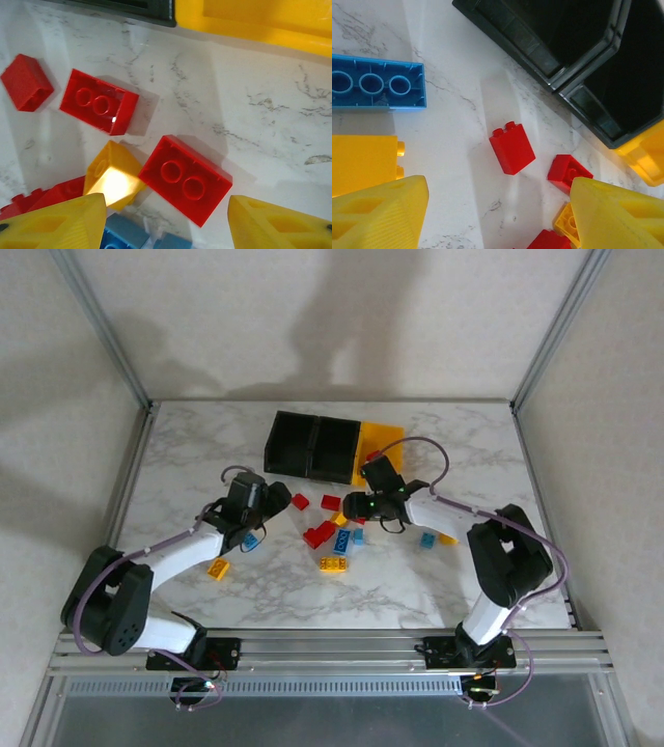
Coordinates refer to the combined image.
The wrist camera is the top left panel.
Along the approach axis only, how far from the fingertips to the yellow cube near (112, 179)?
33mm

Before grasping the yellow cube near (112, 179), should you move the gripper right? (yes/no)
no

